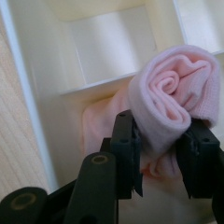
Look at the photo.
Which one is more distant from the lens: point (4, 119) or point (53, 203)? point (4, 119)
I'm wondering how far point (86, 80) is from point (196, 25). Use inches. Leave out the unit. 3.6
How far is point (86, 80) from where the picture was taken (inches)? Leave out the unit. 5.7
Tell me how far into the scene point (86, 30) sits, measured from the camera. Use inches. Leave out the unit. 5.8
Tell me the distance from the viewpoint to point (153, 23). Use inches. Leave out the unit. 5.6
For this image, is point (196, 25) less than 2 in away from the camera? Nope
depth from camera for point (81, 22)
Use inches. Leave out the unit. 5.8
Please determine how far apart point (153, 23) and point (86, 30) are. Use inches. Leave out the unit. 1.9
